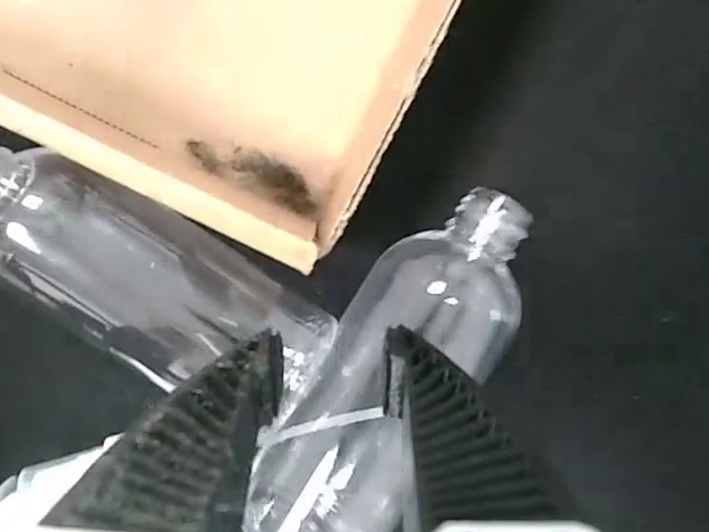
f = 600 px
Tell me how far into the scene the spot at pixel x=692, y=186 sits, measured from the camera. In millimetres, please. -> Roughly 185 millimetres.
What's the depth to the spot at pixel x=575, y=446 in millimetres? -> Roughly 192 millimetres.
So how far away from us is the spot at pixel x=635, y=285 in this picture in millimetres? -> Roughly 187 millimetres.
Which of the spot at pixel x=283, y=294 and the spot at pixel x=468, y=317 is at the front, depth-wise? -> The spot at pixel x=468, y=317.
